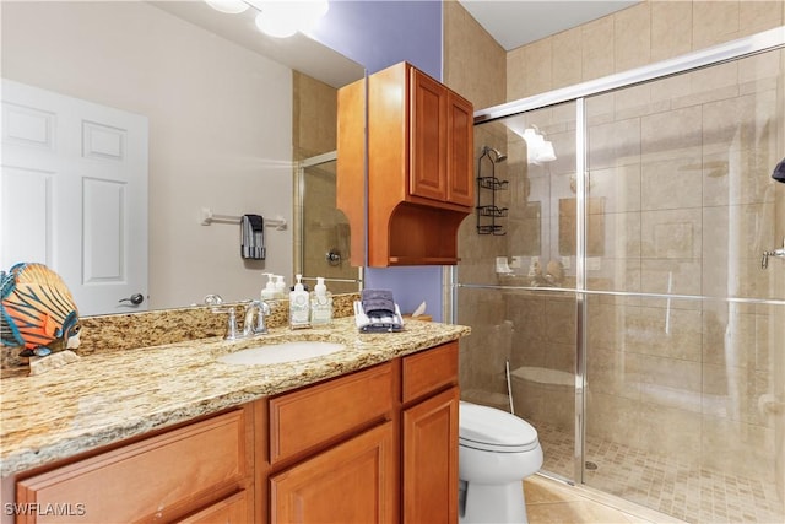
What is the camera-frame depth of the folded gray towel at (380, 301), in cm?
148.1
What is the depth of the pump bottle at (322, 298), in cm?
151.6
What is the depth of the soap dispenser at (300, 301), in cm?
142.8
